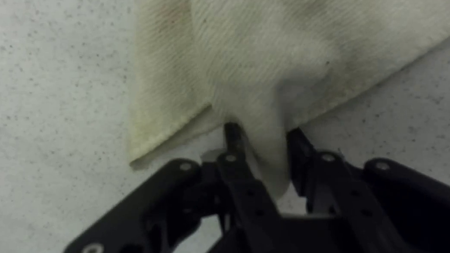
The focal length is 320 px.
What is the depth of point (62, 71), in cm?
17.0
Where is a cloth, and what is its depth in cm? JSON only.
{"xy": [279, 27], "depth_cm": 12.8}
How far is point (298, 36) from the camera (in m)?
0.129
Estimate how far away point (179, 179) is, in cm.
11.2
